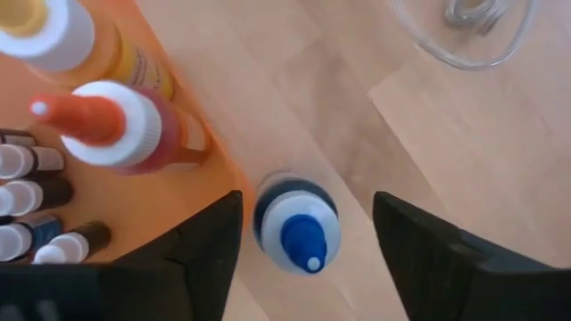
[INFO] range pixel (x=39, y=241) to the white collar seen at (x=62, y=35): 12.9 centimeters
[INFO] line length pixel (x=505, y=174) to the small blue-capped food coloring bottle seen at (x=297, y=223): 19.0 centimeters
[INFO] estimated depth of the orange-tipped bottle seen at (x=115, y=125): 8.5 centimeters
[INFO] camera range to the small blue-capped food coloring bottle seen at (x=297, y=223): 8.9 centimeters
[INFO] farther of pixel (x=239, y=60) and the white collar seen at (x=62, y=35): pixel (x=239, y=60)
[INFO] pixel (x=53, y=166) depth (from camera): 17.0 centimeters
